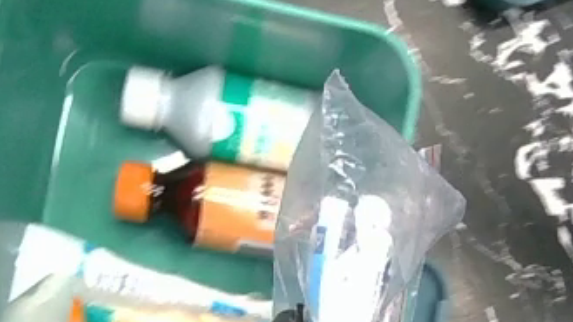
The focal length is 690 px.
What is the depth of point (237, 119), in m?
0.33
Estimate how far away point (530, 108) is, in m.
0.41
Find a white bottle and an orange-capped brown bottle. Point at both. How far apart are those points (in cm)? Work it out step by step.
White bottle: pixel (225, 115), depth ≈ 32.4 cm
Orange-capped brown bottle: pixel (222, 202), depth ≈ 32.5 cm
Offset across the image ≈ 4.1 cm
Depth offset = 32.5 − 32.4 = 0.1 cm
Total distance = √(offset across the image² + depth offset²) = √(4.1² + 0.1²) = 4.1 cm
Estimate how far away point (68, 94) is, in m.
0.35
